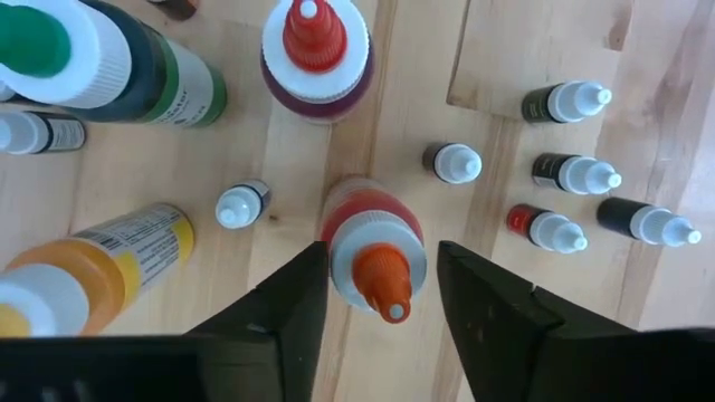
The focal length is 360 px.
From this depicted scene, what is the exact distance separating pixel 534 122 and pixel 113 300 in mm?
199

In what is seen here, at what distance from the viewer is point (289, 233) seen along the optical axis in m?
0.193

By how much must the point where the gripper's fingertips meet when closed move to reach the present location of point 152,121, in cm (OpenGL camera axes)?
(-8.1, 4.6, -1.6)

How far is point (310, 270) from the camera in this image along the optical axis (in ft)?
0.275

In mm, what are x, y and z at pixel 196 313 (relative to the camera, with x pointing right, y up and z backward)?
(-86, -62, -197)

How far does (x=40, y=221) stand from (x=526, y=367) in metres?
0.227

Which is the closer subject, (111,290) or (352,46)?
(352,46)

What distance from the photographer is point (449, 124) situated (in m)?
0.189

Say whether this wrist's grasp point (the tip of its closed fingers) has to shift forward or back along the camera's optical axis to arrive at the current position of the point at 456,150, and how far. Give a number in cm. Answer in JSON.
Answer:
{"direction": "forward", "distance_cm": 4.8}

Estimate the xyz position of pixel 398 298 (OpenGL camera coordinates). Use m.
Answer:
(0.009, -0.021, -0.078)

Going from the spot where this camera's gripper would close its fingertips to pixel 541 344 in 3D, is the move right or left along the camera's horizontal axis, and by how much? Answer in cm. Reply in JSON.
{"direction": "right", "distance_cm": 2.1}

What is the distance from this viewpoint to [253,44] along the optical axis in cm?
17.8

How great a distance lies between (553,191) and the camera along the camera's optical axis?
7.82 inches

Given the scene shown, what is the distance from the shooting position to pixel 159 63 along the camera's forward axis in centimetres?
11.2

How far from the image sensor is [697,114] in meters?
0.197

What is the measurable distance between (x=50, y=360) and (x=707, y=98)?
282 mm

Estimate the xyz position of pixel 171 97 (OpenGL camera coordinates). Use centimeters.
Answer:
(-6.2, 3.5, -12.3)

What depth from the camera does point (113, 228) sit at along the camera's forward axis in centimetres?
13.8

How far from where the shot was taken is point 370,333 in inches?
8.00

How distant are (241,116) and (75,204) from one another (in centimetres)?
9.7

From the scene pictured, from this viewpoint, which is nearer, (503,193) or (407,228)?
(407,228)

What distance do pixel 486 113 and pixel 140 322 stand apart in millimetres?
216

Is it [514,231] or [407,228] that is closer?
[407,228]

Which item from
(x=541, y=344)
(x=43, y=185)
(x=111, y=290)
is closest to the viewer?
(x=541, y=344)

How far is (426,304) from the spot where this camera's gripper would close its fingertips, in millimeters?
105

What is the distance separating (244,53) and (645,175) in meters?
0.225

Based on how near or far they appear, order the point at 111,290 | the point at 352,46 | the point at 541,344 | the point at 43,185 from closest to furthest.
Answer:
the point at 541,344
the point at 352,46
the point at 111,290
the point at 43,185
